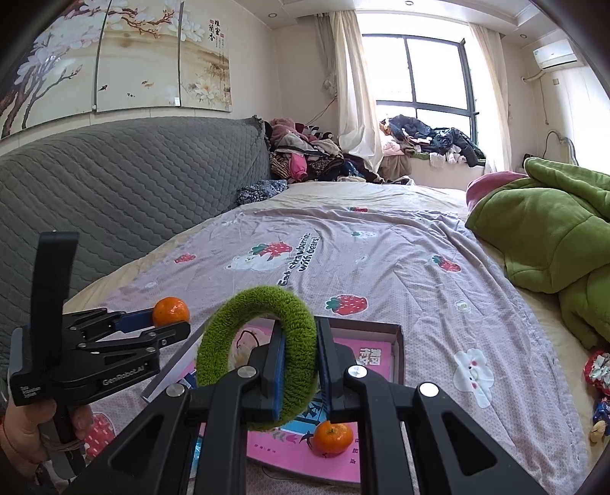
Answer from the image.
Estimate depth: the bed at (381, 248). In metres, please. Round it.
Approximately 0.58 m.
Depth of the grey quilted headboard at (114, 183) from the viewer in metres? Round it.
Approximately 0.62 m.
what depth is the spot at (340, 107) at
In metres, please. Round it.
Approximately 2.03 m.
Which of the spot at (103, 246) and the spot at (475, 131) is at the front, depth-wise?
The spot at (103, 246).
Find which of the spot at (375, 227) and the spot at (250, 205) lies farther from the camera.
The spot at (250, 205).
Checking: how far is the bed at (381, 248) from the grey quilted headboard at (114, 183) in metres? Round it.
Approximately 0.94 m.
